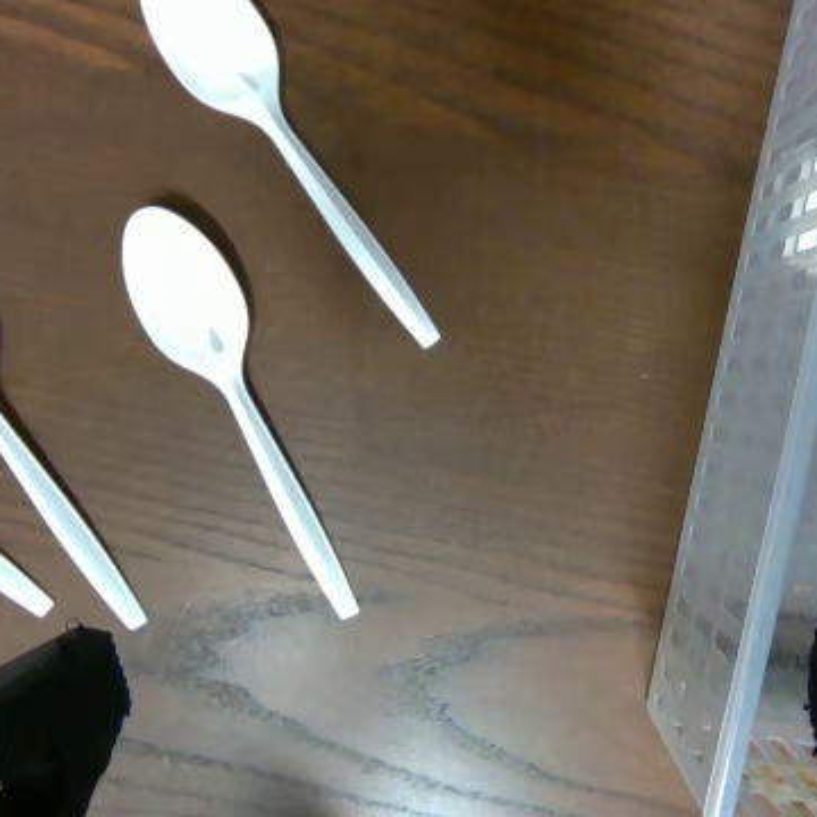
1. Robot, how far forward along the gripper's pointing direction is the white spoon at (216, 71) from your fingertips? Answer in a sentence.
The along-axis distance from the fingertips to the white spoon at (216, 71) works out to 220 millimeters.
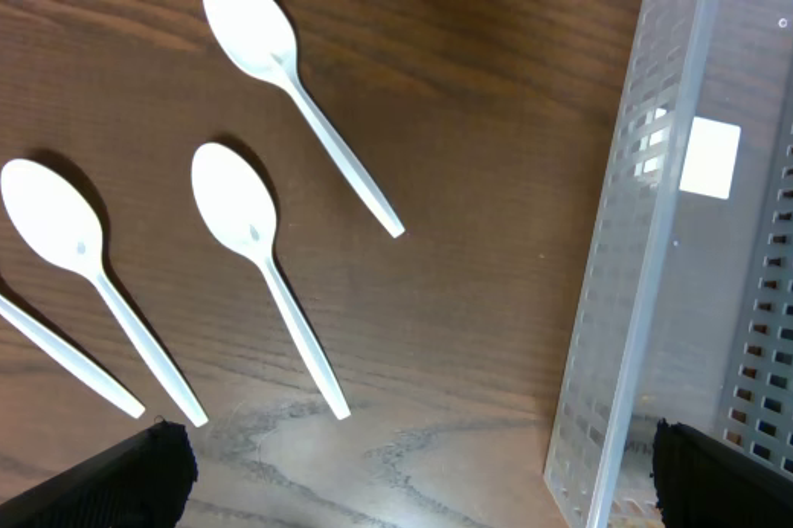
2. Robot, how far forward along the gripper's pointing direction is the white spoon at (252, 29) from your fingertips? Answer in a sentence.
The along-axis distance from the fingertips to the white spoon at (252, 29) works out to 223 millimeters.
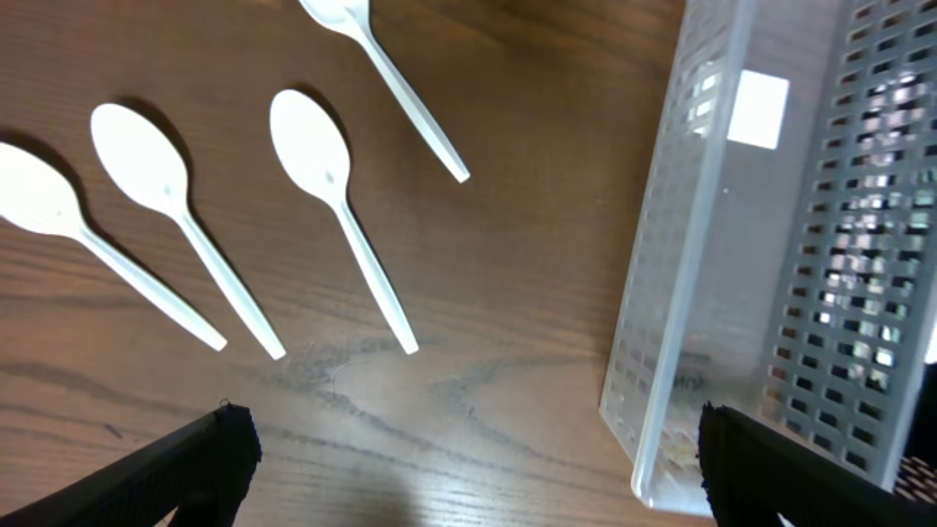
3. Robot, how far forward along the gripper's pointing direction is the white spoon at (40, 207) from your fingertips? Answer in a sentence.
The along-axis distance from the fingertips to the white spoon at (40, 207) works out to 177 millimeters.
